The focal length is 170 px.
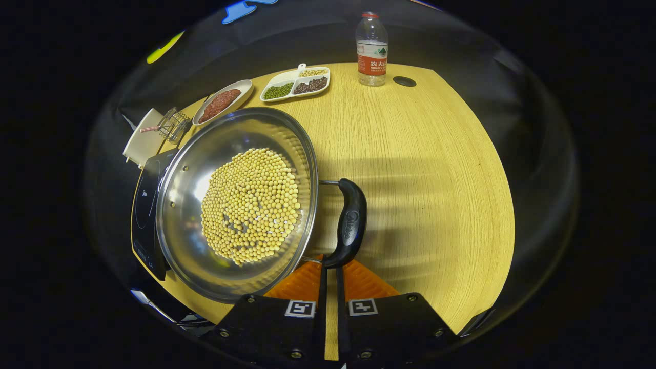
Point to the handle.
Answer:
(350,223)

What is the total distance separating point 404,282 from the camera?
14.4cm

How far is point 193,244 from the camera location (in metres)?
0.178

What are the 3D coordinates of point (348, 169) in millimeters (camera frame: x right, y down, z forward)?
(26, -29, 213)

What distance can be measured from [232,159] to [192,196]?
0.344 feet

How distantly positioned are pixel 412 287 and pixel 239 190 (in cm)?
27.1

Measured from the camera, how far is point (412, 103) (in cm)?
24.9

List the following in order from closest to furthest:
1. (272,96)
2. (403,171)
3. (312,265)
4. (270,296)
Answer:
(270,296)
(312,265)
(403,171)
(272,96)

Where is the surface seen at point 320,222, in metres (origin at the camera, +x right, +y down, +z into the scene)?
(-0.010, 0.045, 0.190)

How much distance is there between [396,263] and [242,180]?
0.791 ft

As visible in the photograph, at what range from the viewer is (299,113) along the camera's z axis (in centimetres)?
27.5

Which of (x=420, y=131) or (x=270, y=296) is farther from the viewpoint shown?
(x=420, y=131)

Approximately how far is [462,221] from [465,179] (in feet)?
0.234

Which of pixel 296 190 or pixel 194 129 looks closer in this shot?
pixel 296 190

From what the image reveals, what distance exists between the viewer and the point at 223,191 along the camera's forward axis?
219mm

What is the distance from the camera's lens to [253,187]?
0.704 feet

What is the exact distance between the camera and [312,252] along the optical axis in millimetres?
176

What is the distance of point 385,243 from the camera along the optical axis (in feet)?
0.553
